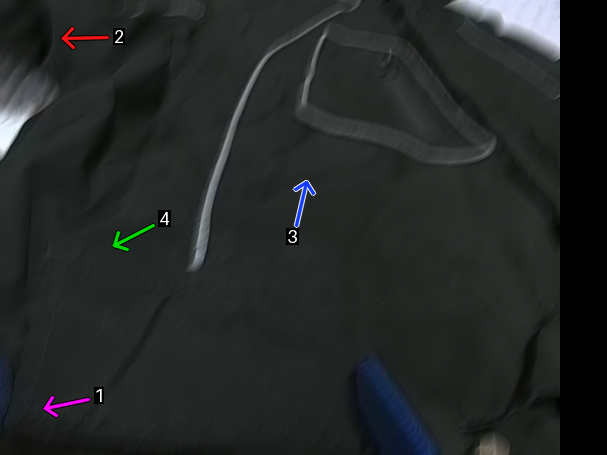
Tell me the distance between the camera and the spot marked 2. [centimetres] Somewhere near 19.4 cm.
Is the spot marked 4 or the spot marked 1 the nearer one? That would be the spot marked 1.
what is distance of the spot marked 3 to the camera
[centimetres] Somewhere near 19.2 cm.
